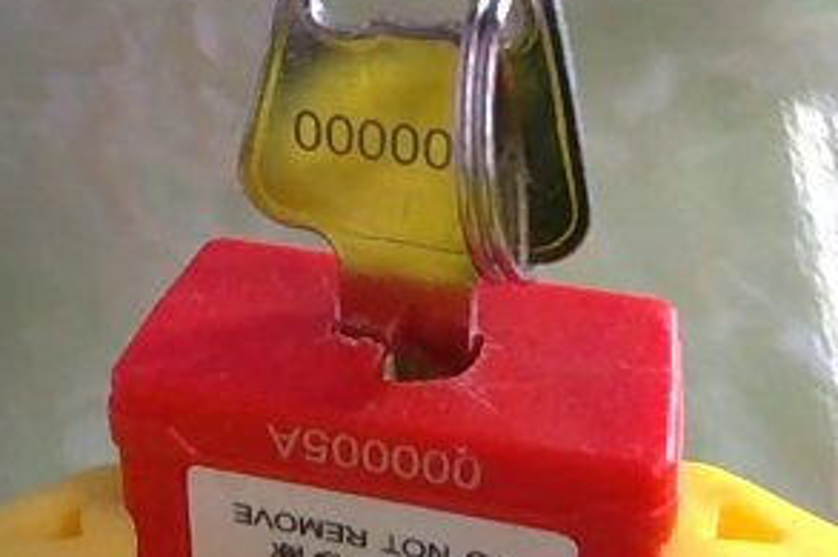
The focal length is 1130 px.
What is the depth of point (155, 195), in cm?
33.4
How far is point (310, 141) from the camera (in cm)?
7.8
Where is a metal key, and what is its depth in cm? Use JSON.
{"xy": [416, 144], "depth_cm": 7.6}
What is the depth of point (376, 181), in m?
0.077
